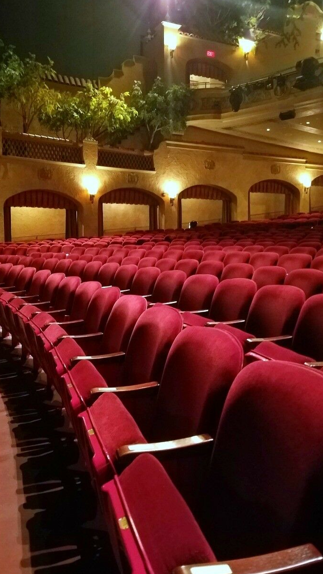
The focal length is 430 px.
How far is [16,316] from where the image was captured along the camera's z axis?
2.11m

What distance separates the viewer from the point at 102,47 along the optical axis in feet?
33.3

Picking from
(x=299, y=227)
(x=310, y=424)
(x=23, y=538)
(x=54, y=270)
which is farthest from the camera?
(x=299, y=227)

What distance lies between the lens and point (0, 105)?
25.5ft

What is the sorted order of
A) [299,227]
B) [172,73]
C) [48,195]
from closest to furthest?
[299,227]
[48,195]
[172,73]

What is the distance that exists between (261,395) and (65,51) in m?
10.7

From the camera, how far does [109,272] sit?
9.33 ft

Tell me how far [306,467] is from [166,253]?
2.77 m

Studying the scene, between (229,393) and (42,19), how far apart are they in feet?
35.7

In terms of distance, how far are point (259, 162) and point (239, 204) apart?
1.20m

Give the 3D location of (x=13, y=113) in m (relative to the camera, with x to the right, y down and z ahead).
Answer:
(-2.76, -3.23, 8.09)

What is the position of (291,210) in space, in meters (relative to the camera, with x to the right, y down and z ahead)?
(3.40, -2.00, 11.33)

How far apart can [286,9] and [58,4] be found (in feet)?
18.0

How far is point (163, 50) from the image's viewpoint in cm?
979

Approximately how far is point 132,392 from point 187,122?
8902 millimetres

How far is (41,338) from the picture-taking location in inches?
66.1

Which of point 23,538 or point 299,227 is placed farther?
point 299,227

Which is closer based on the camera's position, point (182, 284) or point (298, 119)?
point (182, 284)

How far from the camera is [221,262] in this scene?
2.53 metres

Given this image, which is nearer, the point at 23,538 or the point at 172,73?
the point at 23,538

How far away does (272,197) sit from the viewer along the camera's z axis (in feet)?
37.5

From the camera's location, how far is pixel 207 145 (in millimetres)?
9433

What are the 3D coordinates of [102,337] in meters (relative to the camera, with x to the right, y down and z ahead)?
(-0.22, 0.19, 1.64)
